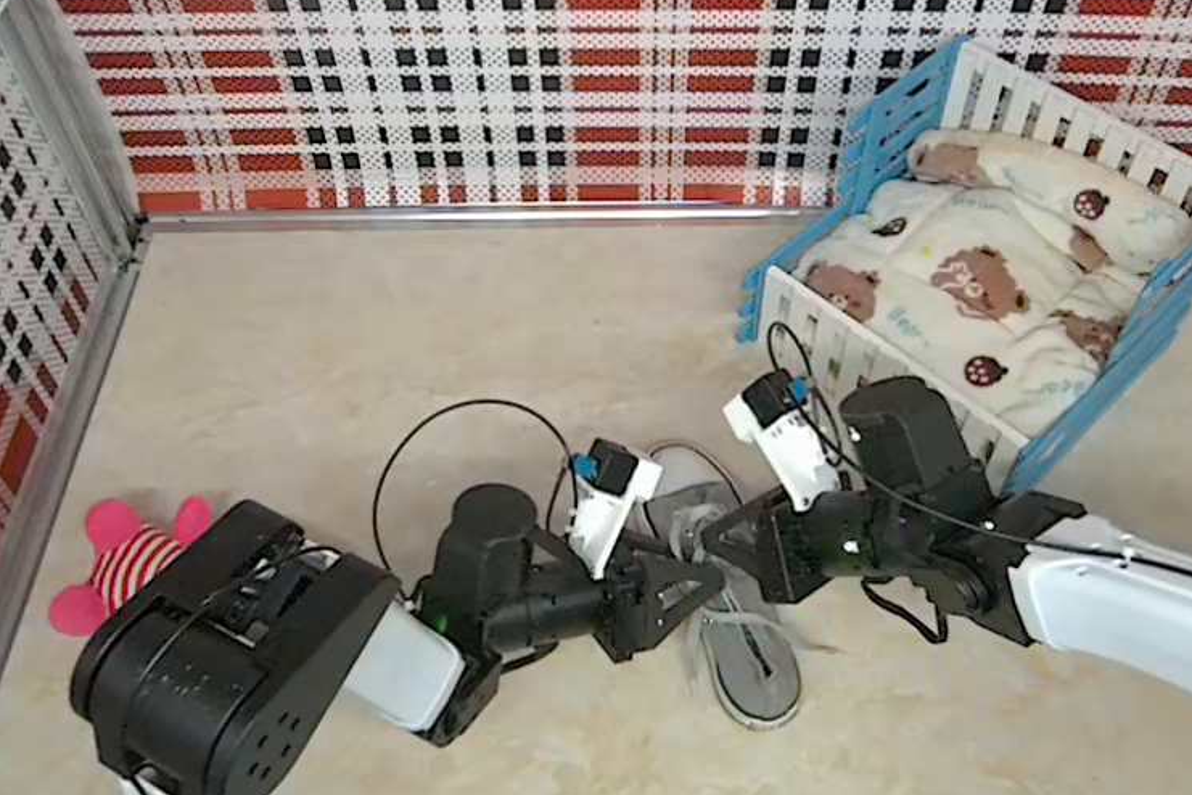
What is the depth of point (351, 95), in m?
1.190
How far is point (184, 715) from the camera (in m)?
0.504
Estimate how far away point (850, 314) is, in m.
1.034
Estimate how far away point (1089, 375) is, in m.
0.985
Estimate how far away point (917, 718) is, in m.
0.899
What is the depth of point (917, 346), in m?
1.012
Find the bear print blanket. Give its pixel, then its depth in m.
(1014, 272), 1.041 m
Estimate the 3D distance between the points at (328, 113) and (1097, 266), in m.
0.767
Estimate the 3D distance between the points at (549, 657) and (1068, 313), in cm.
54.2
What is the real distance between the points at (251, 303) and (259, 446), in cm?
16.2
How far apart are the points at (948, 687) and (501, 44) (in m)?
0.706
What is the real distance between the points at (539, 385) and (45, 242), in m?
0.506
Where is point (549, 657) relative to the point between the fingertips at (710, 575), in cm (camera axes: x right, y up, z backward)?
-12.0, -5.1, 4.2
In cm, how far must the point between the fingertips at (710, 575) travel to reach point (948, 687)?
20.9
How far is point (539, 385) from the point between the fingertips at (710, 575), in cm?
28.3
